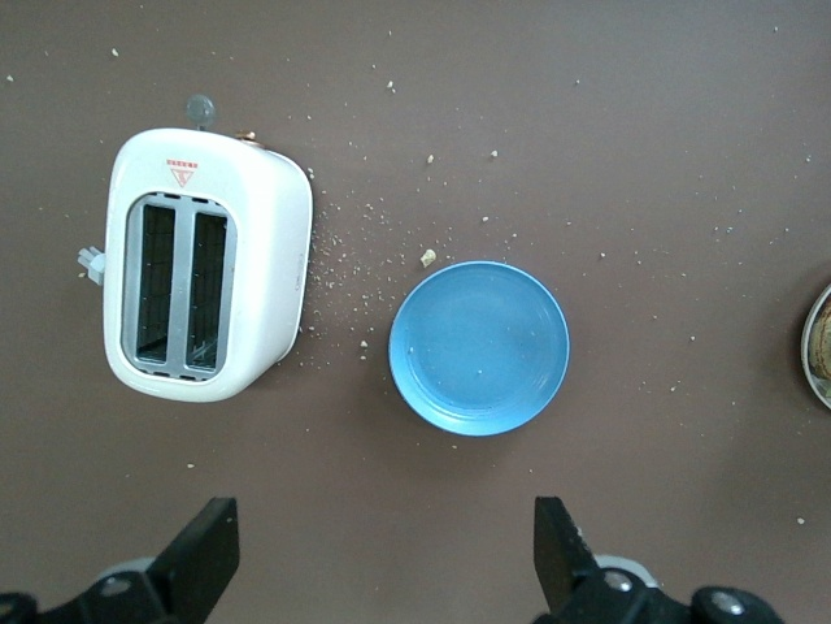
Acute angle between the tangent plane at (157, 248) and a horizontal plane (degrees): 71
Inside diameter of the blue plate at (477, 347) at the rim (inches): 7.3
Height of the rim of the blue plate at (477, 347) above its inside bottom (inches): 0.7
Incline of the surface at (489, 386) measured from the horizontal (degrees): 3
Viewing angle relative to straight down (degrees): 10
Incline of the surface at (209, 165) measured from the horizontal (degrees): 4
